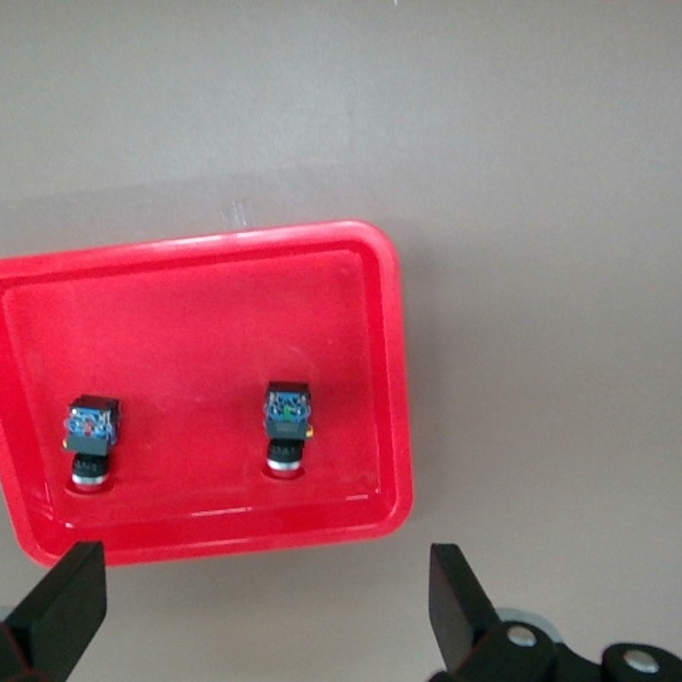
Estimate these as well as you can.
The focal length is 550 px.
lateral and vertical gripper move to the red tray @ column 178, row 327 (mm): 91 to the left; 53 up
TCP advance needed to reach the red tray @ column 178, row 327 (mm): 283
